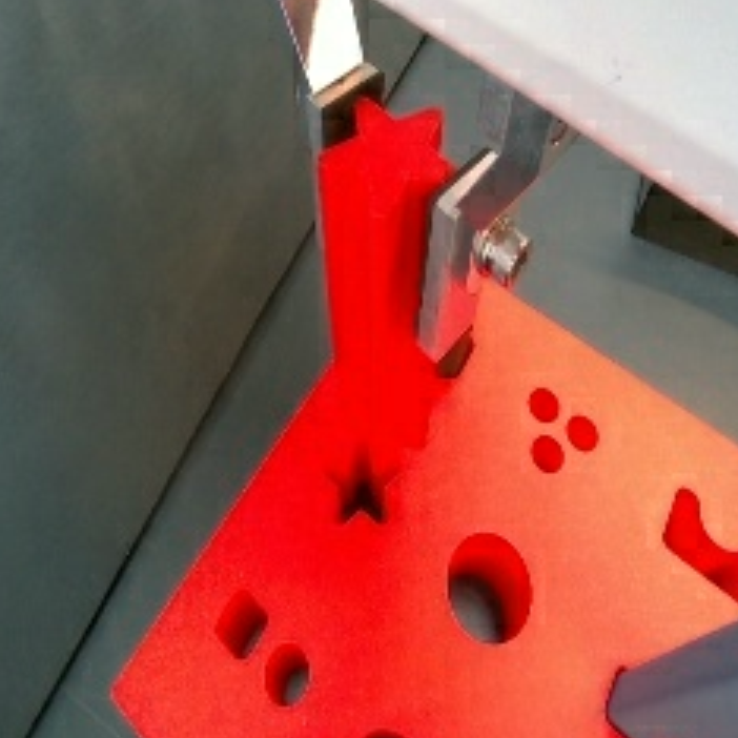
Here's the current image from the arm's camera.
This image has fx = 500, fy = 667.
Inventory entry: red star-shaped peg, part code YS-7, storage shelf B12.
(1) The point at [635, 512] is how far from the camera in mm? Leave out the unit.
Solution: 223
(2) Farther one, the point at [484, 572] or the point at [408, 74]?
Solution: point at [408, 74]
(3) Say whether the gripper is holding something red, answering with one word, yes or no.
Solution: Yes
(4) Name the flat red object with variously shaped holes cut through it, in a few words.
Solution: A board with cutouts
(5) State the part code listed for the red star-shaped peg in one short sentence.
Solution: The part code is YS-7.
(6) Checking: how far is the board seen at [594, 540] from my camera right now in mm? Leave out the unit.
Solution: 218
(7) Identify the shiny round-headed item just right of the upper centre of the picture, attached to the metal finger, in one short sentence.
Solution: It is a metal bolt.
